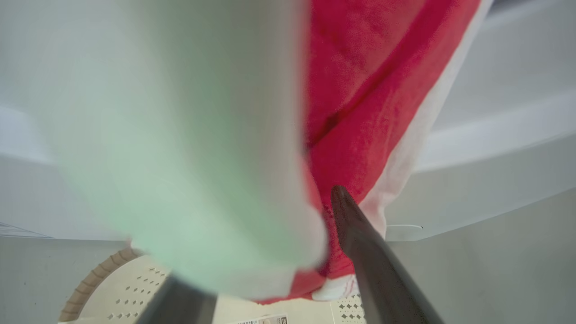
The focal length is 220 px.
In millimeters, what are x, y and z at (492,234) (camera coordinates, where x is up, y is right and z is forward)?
(-162, 455, 460)

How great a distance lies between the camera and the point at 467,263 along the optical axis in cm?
41.3

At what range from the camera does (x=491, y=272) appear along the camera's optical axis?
1.359 ft

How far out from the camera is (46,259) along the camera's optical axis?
0.920 feet

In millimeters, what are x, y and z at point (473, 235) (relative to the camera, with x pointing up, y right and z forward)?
(-157, 399, 447)

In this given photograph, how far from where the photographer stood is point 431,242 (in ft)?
1.37

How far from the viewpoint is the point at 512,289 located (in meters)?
0.41

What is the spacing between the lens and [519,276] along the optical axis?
0.43 meters

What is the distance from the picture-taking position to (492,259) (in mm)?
429

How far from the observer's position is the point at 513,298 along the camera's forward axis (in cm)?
40.0

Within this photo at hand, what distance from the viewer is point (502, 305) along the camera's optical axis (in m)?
0.39
